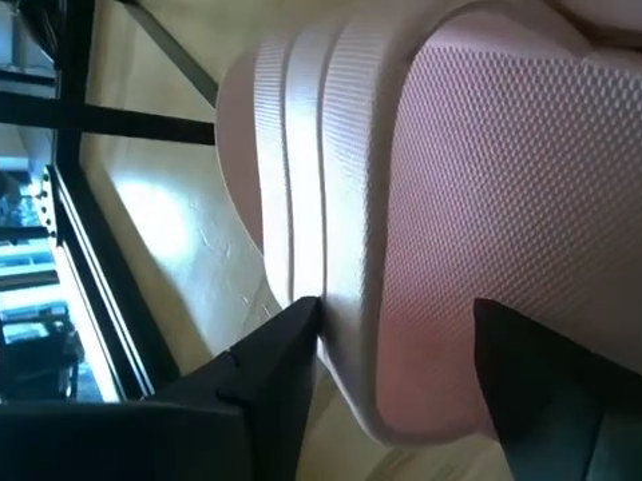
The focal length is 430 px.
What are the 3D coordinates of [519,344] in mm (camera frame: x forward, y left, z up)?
(77, -37, -19)

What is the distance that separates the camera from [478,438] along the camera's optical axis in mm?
130

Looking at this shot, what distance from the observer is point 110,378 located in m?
0.35

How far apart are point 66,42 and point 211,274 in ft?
0.87

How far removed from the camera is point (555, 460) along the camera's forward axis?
0.07 metres

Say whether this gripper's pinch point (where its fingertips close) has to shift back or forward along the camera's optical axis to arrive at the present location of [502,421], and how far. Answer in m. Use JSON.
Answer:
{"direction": "back", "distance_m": 0.024}

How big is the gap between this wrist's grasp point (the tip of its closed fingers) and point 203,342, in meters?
0.19

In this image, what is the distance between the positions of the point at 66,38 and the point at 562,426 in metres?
0.44

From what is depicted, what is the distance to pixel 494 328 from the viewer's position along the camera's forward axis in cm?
8.7

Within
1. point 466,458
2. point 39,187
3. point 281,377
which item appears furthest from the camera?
point 39,187

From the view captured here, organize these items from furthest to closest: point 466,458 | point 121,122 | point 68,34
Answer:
point 68,34
point 121,122
point 466,458

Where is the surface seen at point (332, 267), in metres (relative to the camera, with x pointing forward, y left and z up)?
(0.099, -0.003, -0.006)

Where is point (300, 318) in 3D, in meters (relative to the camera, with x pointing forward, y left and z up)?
(0.090, 0.004, -0.016)

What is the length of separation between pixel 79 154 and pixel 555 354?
0.46 metres

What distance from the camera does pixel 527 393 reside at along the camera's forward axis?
7.4 cm

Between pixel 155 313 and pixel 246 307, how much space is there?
0.405 ft

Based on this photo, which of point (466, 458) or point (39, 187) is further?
point (39, 187)

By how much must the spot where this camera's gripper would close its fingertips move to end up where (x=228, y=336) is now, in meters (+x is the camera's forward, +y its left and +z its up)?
(0.135, 0.071, -0.032)

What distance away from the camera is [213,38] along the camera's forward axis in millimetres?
233

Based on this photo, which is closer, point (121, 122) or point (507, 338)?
point (507, 338)

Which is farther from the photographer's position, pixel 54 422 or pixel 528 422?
pixel 528 422

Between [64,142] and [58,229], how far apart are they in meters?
0.08

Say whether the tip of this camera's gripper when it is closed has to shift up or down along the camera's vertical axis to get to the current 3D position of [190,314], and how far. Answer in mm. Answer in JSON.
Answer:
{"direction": "down", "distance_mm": 26}

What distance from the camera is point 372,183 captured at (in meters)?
0.09

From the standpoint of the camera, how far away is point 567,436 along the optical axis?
0.204 ft

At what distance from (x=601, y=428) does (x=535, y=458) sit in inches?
0.82

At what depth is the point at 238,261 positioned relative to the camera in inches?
9.00
